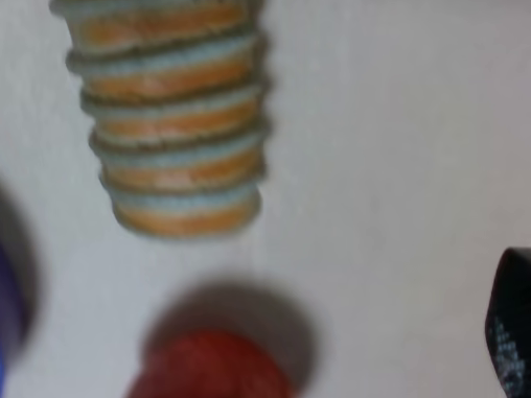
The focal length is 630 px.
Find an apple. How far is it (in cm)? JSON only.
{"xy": [212, 372], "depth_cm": 24.2}
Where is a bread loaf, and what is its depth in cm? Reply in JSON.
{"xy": [166, 73], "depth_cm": 19.4}
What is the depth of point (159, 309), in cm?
28.1
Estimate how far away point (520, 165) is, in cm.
24.4
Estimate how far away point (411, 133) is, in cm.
24.2
